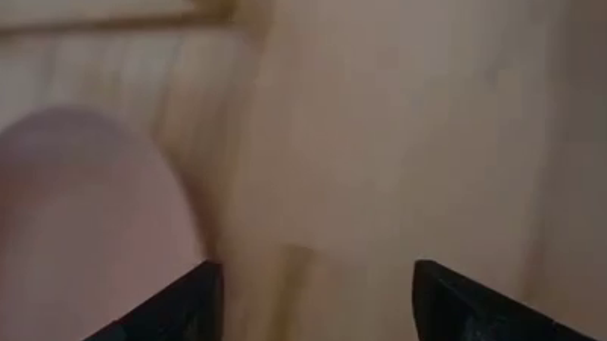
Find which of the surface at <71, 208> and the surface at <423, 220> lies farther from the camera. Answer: the surface at <71, 208>
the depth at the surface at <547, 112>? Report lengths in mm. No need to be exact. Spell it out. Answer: one hundred fifty-six millimetres
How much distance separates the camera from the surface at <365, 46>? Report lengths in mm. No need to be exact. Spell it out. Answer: one hundred ninety millimetres
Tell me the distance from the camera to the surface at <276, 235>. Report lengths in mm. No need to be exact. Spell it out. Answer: one hundred eighty-eight millimetres
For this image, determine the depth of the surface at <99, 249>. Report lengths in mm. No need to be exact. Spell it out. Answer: two hundred twenty-five millimetres
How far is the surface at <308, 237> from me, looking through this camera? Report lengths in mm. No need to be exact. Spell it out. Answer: one hundred eighty-two millimetres
